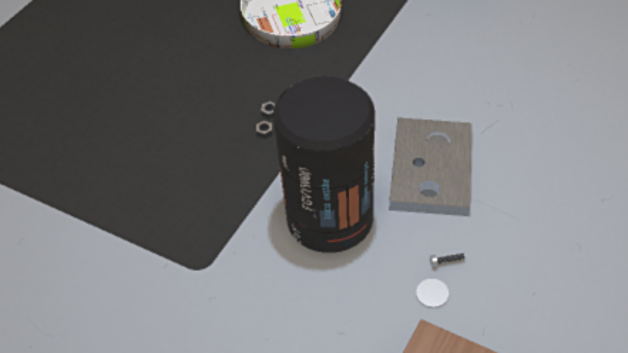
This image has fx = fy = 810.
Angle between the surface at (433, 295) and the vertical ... 90°
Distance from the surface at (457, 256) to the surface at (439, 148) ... 10.4 centimeters
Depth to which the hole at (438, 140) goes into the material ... 0.4 centimeters
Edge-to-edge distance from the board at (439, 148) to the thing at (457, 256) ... 3.8 centimeters
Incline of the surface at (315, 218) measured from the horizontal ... 90°
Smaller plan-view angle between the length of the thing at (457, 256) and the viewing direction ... 84°
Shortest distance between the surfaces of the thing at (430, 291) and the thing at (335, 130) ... 5.5 centimeters
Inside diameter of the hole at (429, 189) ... 1.6 centimeters
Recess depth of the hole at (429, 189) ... 1.0 centimeters
